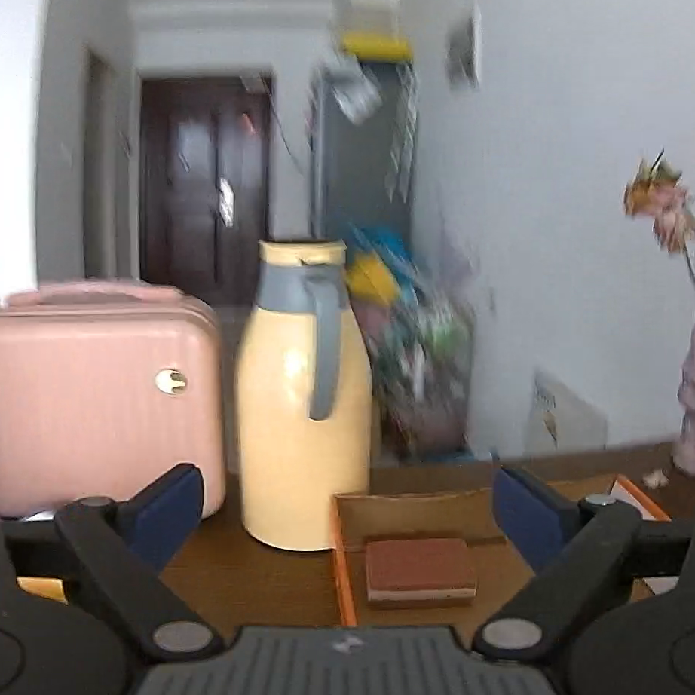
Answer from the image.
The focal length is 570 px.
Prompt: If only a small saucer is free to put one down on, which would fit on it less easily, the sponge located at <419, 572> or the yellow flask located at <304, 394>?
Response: The yellow flask.

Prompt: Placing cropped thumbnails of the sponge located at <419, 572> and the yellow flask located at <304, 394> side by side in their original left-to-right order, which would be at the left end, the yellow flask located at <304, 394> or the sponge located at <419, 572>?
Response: The yellow flask.

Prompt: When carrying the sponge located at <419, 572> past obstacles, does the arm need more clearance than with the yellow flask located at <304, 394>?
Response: No.

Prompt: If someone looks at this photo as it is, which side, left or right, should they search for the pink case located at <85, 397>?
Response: Left.

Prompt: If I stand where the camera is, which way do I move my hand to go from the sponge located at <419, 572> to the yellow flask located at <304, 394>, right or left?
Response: Left.

